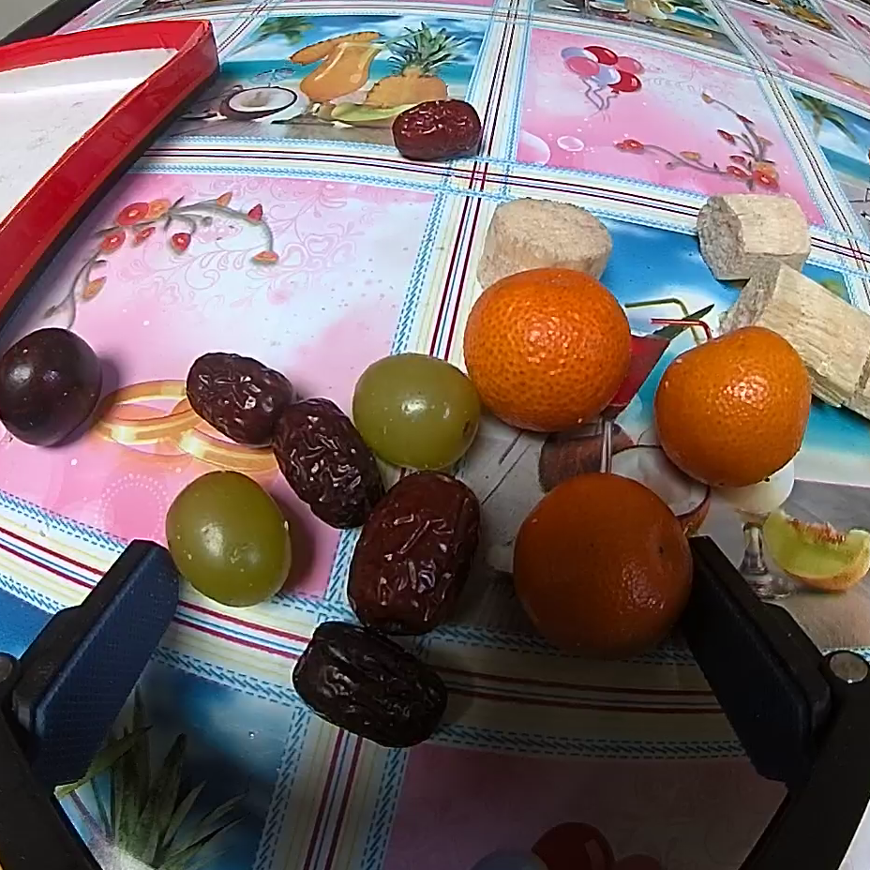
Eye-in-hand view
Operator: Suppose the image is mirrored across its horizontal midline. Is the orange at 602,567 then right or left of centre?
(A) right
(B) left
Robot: A
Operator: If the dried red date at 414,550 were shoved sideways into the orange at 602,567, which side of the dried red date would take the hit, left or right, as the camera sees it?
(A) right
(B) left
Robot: A
